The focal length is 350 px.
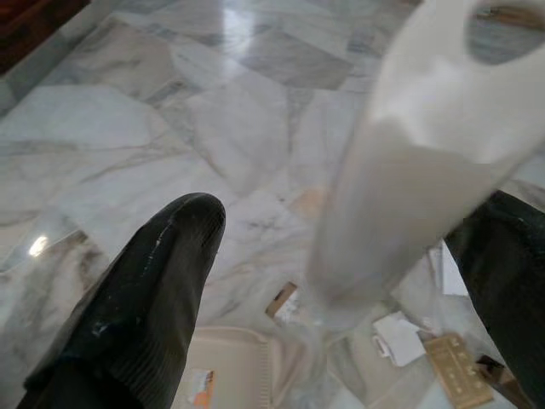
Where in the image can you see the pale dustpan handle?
[408, 171]

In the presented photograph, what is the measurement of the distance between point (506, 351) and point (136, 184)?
1.006 meters

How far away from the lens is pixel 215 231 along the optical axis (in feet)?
0.315

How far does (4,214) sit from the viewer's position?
88.8cm

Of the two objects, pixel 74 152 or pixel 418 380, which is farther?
pixel 74 152

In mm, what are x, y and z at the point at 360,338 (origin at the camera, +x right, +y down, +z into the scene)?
(210, 329, 814)

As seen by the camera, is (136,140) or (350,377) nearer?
(350,377)

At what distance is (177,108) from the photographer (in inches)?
45.84

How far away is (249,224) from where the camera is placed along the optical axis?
952mm

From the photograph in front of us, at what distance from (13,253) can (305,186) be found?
790mm

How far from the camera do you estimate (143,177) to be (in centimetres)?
98.9

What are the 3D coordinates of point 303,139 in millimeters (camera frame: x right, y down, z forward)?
(104, -210, 1156)

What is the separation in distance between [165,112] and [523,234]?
3.926ft

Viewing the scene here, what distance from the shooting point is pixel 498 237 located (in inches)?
2.88

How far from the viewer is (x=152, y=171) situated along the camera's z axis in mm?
1004

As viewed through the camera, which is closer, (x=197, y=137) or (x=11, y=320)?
(x=11, y=320)

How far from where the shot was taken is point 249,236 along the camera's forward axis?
0.932 meters

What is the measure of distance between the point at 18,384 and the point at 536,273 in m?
0.929
